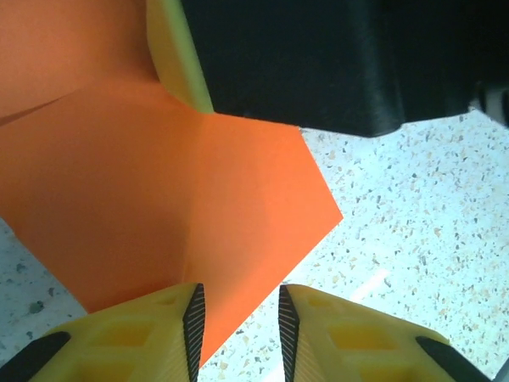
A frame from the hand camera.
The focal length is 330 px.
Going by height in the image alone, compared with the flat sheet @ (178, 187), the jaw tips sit lower.
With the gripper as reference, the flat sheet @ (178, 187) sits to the left.
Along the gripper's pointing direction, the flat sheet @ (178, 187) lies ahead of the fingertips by 0.027m.
